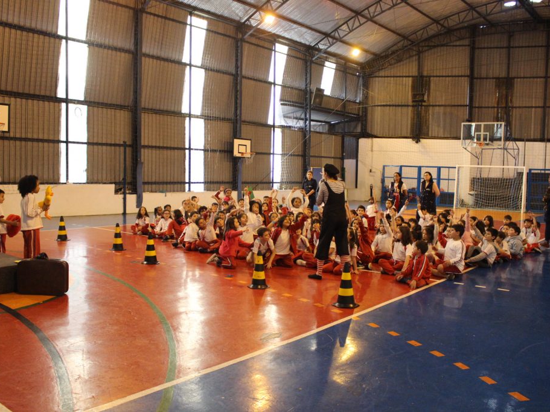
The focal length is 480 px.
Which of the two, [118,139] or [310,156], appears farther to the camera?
[310,156]

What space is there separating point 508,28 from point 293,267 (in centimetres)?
2656

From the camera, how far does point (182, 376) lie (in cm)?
427

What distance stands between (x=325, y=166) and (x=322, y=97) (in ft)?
72.3

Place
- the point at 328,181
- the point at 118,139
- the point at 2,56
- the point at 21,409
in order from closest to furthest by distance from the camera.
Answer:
the point at 21,409 → the point at 328,181 → the point at 2,56 → the point at 118,139

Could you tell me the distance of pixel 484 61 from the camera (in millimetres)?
29491

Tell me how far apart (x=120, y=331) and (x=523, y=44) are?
30526 mm

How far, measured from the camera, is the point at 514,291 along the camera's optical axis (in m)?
7.69

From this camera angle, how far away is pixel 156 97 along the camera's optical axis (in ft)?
70.3

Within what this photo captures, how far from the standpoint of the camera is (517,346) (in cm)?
518

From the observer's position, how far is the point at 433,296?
7.31 m

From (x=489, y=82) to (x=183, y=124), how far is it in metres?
19.0

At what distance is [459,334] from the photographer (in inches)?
217

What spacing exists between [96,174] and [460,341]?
57.4 feet

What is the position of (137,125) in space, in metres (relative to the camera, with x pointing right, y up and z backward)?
(-5.78, 3.39, -20.54)

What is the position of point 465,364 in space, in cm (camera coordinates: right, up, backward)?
(184, -153, -464)

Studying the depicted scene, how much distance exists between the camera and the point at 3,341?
5.07m

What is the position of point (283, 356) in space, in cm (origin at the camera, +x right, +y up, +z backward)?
(8, -148, -475)

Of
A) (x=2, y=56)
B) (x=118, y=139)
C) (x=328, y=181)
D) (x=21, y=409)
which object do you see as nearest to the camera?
(x=21, y=409)

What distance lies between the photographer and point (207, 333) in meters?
5.43

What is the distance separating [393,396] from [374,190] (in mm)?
28590

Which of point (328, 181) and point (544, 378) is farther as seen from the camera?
point (328, 181)
